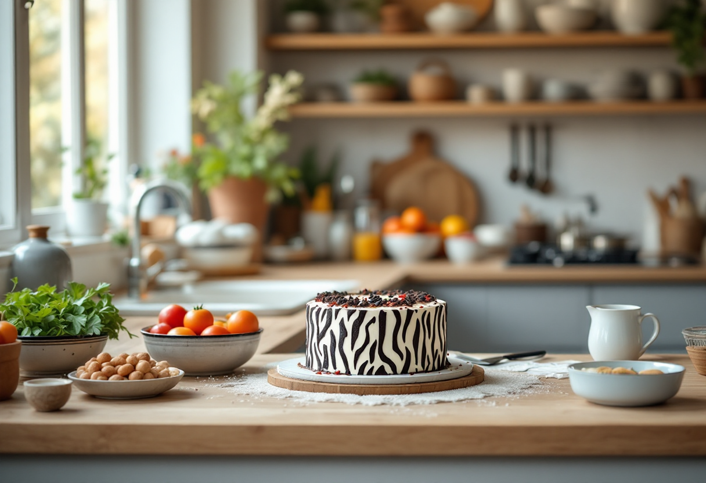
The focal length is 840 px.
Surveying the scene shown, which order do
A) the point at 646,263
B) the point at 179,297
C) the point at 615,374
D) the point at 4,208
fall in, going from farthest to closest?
the point at 646,263 > the point at 179,297 > the point at 4,208 > the point at 615,374

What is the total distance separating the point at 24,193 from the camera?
7.23 ft

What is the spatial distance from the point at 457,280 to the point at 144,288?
1248mm

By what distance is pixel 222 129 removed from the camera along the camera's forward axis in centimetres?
344

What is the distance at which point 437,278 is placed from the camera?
3.22m

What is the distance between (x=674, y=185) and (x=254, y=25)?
2.09 meters

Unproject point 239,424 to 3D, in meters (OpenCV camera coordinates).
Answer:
(-0.15, 0.23, 1.08)

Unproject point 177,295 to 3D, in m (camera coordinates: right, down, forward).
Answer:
(-0.56, 0.17, 2.66)

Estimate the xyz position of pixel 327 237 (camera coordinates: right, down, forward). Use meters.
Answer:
(-0.12, -0.02, 3.88)

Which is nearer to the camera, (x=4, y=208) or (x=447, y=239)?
(x=4, y=208)

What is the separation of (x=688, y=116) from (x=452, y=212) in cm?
120

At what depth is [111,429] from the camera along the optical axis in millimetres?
1078

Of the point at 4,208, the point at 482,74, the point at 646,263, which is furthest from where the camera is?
the point at 482,74

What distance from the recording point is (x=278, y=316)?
2180 millimetres

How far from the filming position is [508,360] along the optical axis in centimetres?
153

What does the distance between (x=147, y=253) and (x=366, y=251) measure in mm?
1375

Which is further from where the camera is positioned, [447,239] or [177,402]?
[447,239]

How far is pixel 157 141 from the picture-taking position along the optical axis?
11.3 ft

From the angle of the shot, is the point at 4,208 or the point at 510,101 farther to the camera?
the point at 510,101

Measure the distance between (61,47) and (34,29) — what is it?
0.62ft

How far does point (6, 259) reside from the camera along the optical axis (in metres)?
1.91

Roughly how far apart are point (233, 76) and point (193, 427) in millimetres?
2525

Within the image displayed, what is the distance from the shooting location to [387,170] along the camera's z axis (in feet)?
13.4
